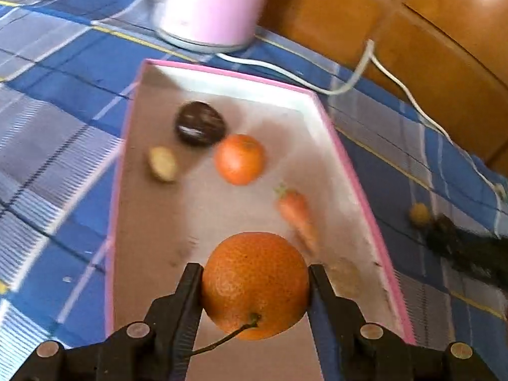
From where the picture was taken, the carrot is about 22.7cm away.
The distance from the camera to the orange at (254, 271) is 9.4cm.
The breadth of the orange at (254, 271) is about 3.6cm.
